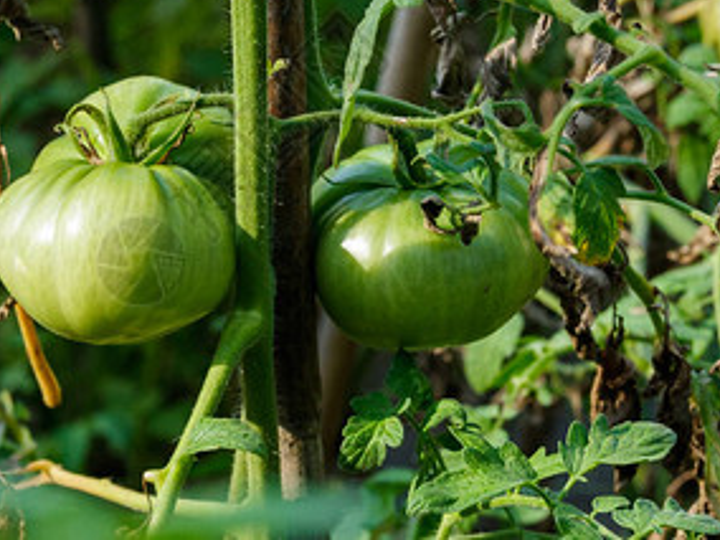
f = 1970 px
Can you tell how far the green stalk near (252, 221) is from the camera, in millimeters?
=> 705
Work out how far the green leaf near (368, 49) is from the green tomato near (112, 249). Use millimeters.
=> 114
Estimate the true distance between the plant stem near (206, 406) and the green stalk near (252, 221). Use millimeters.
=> 70
